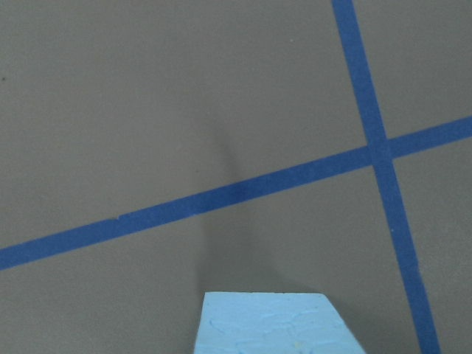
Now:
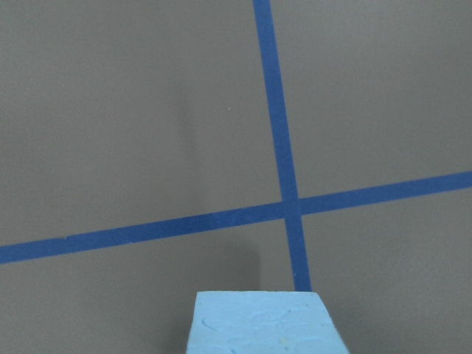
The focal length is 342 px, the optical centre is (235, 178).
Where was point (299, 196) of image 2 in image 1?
[388, 136]
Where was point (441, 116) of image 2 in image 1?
out of view
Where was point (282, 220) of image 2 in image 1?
[370, 167]
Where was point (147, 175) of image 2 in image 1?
[203, 133]
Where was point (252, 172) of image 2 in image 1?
[328, 113]
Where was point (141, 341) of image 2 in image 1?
hidden
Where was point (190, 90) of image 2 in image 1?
[243, 22]
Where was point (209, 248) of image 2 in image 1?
[286, 210]
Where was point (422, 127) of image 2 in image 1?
out of view
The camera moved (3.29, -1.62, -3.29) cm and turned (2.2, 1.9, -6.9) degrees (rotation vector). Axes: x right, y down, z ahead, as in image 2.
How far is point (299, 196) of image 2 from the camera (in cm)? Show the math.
Match in image 1: (388, 136)
Lens distortion: small
Without the rotation = (388, 136) rotated by (-2.2, -1.9, 6.9) degrees = (377, 167)
Disparity in x = 377 - 299 = 78 px
Pixels from centre = 377 - 235 = 142 px
Depth = (focal length * move right - pixels from centre * move ahead) / disparity = (342 * 3.29 - 142 * (-3.29)) / 78 = (1125.18 - (-467.18)) / 78 = 1592.36 / 78 = 20.4 cm
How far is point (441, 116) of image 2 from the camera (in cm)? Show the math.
Match in image 1: out of view, so can't triangulate
Depth ~ 20.9 cm
